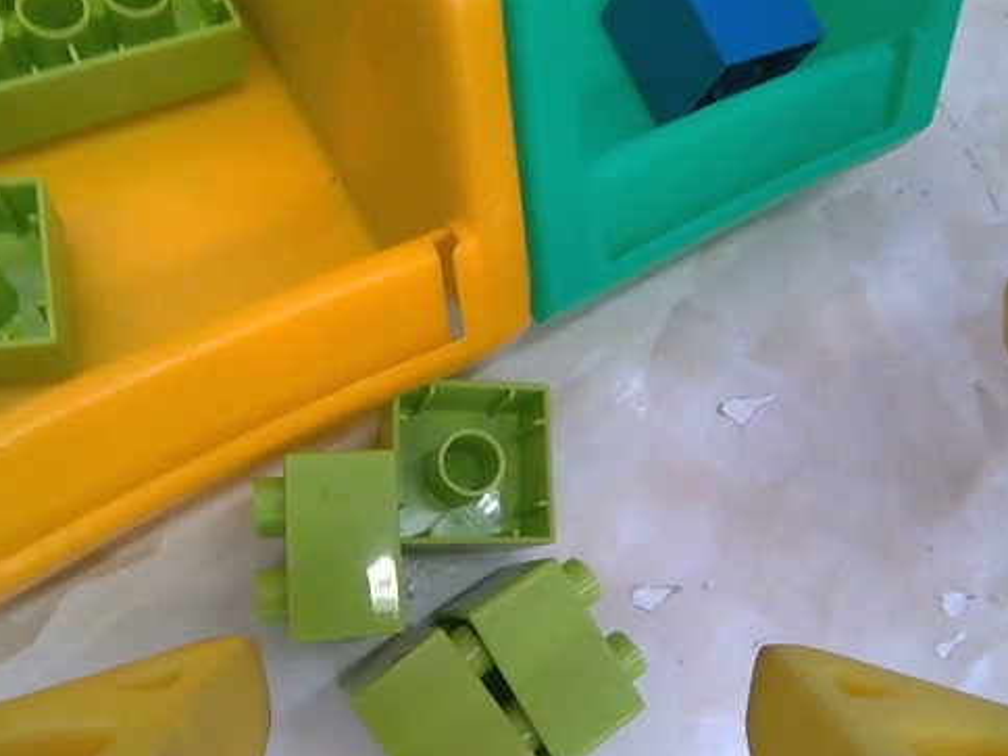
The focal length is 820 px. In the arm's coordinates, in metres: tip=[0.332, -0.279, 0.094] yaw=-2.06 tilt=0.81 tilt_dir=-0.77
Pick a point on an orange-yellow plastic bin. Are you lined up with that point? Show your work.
Orange-yellow plastic bin: pixel (296, 246)
Where the gripper would land if lowered vertically: (429, 671)
Error right in the picture ~ -0.028 m
Error up in the picture ~ 0.087 m
Picture right, in the arm's axes = (cos(yaw), sin(yaw)) = (cos(-2.06), sin(-2.06)) = (-0.470, -0.883)
Picture up, in the arm's axes = (-sin(yaw), cos(yaw)) = (0.883, -0.470)
Move = error right * picture right + error up * picture up = -0.028 * (-0.470, -0.883) + 0.087 * (0.883, -0.470) = (0.090, -0.016) m
Goal = tip + move = (0.332, -0.279) + (0.090, -0.016) = (0.422, -0.295) m
Length of the move = sqrt(0.090**2 + (-0.016)**2) = 0.091 m
Lined up (within 0.02 m)? 0.091 >= 0.02, so no
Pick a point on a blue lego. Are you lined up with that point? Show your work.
Blue lego: pixel (709, 13)
Where the gripper would land if lowered vertically: (429, 671)
Error right in the picture ~ 0.057 m
Error up in the picture ~ 0.141 m
Picture right, in the arm's axes = (cos(yaw), sin(yaw)) = (cos(-2.06), sin(-2.06)) = (-0.470, -0.883)
Picture up, in the arm's axes = (-sin(yaw), cos(yaw)) = (0.883, -0.470)
Move = error right * picture right + error up * picture up = 0.057 * (-0.470, -0.883) + 0.141 * (0.883, -0.470) = (0.098, -0.117) m
Goal = tip + move = (0.332, -0.279) + (0.098, -0.117) = (0.430, -0.396) m
Length of the move = sqrt(0.098**2 + (-0.117)**2) = 0.153 m
Lined up (within 0.02 m)? 0.153 >= 0.02, so no
